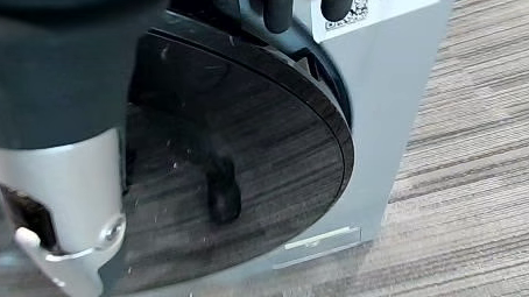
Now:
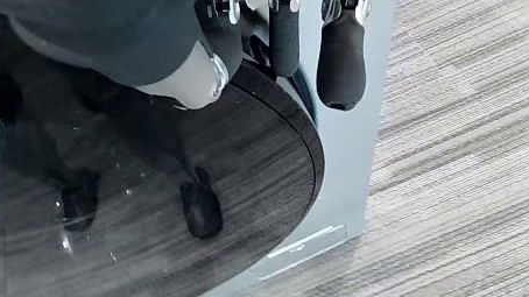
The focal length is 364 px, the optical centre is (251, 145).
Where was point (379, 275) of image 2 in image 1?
[387, 280]
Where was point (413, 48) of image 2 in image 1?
[452, 64]
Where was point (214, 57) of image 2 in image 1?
moved
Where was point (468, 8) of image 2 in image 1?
[516, 31]
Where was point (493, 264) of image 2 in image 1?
[500, 286]
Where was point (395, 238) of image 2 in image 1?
[408, 248]
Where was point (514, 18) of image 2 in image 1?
out of view
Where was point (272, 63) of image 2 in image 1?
moved
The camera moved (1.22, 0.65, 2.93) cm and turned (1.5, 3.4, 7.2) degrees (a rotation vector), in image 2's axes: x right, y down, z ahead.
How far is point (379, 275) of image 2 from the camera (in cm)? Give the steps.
Match in image 1: (387, 280)
Lens distortion: small
Without the rotation = (387, 280) rotated by (-1.5, -3.4, -7.2) degrees = (380, 271)
Disparity in y = 271 − 275 = -4 px, too small to triangulate
Depth ≈ 50.6 cm
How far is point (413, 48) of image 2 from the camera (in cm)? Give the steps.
Match in image 1: (452, 64)
Lens distortion: small
Without the rotation = (452, 64) rotated by (-1.5, -3.4, -7.2) degrees = (413, 54)
Disparity in y = 54 − 48 = 6 px, too small to triangulate
Depth ≈ 68.8 cm
